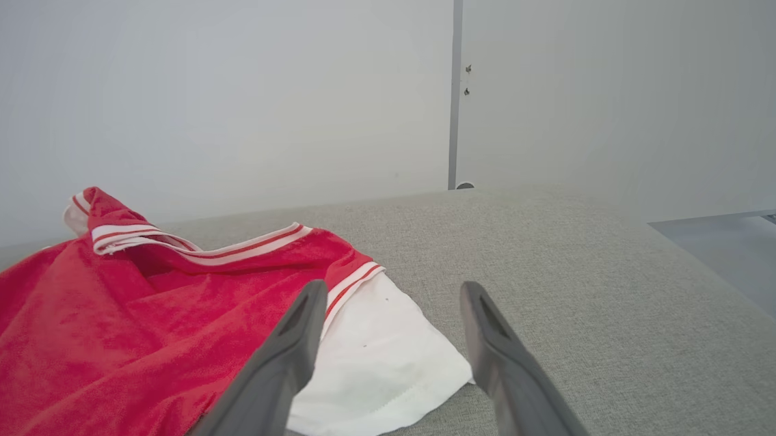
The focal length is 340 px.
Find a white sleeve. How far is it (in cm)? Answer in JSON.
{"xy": [390, 371], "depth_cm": 20.0}
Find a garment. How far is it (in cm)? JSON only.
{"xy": [107, 337], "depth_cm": 21.4}
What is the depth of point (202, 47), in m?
0.481
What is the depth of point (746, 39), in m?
0.620
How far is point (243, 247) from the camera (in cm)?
27.7
